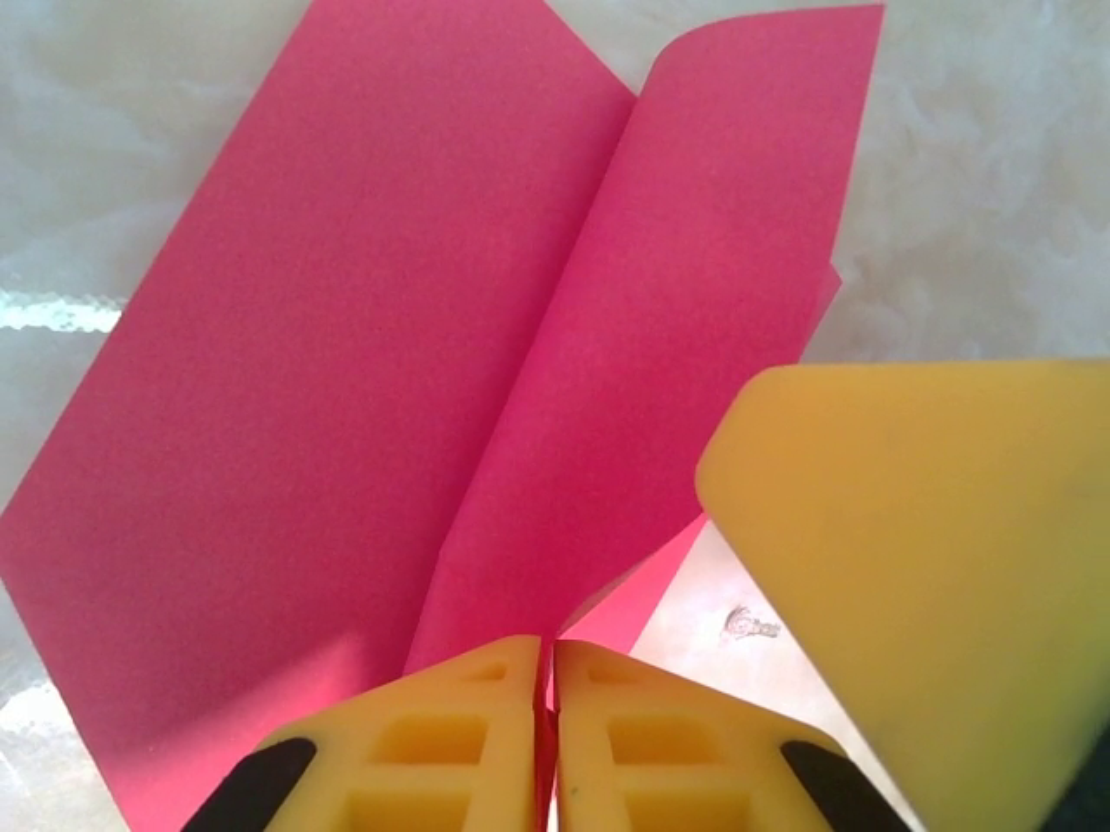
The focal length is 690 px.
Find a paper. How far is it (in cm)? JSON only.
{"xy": [406, 394], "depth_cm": 10.1}
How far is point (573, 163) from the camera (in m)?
0.105
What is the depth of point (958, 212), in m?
0.138
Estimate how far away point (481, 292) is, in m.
0.103
